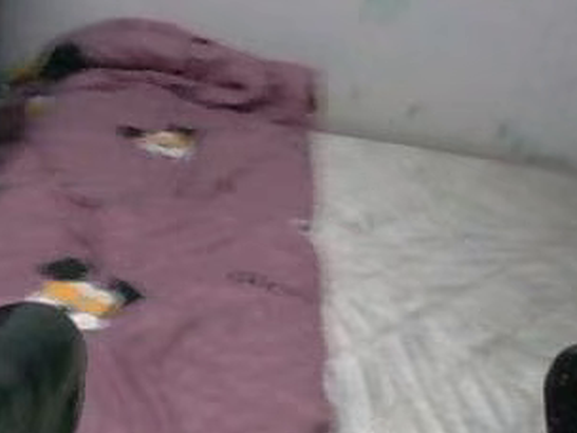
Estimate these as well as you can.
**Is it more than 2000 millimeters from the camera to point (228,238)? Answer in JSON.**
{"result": false}

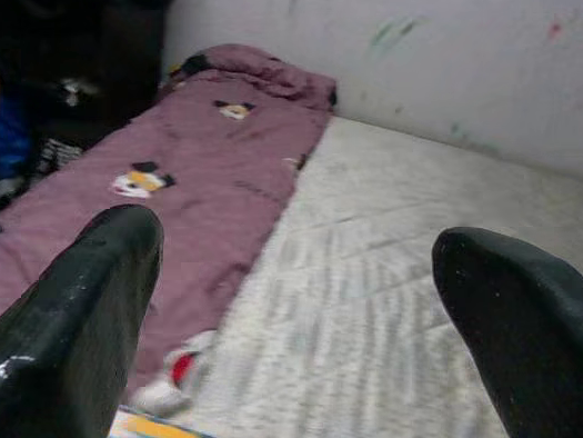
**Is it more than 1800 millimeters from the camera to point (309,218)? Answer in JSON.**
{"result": false}

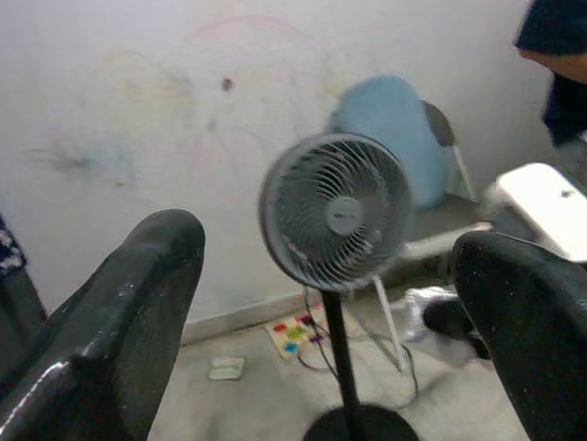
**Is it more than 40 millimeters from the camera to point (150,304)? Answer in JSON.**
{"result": true}

